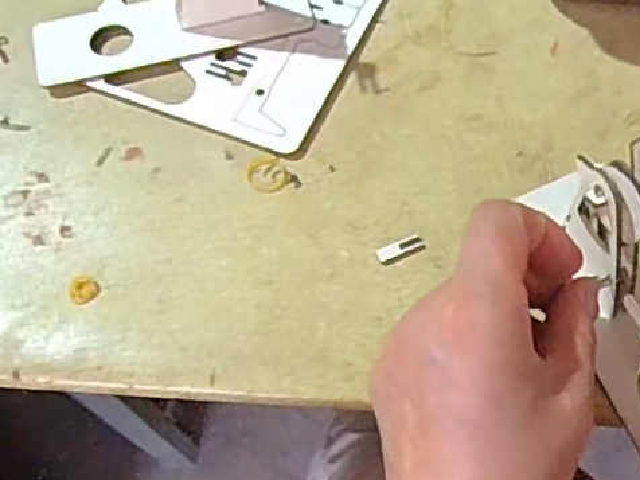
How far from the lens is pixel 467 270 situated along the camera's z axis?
0.266 m

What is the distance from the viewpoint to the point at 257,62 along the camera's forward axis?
0.432m

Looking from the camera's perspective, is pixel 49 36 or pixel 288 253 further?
pixel 49 36

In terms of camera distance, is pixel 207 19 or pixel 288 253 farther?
pixel 207 19

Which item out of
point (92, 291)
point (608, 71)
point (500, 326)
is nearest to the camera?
point (500, 326)

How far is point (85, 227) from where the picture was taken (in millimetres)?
394

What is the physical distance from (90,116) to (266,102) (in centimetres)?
9.2

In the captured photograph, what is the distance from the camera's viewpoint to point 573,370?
0.909 ft

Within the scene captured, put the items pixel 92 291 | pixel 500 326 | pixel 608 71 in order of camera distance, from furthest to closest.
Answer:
pixel 608 71
pixel 92 291
pixel 500 326

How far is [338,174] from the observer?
39.8 cm

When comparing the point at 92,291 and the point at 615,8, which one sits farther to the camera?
the point at 615,8

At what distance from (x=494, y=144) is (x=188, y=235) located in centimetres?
15.9

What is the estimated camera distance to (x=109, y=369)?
354mm

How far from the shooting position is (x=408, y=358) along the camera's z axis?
10.84 inches

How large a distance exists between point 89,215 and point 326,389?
0.483ft

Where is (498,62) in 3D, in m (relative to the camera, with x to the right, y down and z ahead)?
(0.097, -0.096, 0.425)

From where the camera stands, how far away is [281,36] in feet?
1.438

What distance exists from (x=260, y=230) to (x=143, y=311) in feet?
0.216

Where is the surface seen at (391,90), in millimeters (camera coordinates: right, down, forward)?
(38, -78, 419)

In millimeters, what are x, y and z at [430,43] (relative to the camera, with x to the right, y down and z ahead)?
(61, -107, 434)

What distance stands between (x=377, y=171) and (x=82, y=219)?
14.5cm

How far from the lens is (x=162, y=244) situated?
384mm

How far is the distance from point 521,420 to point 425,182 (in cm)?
16.7
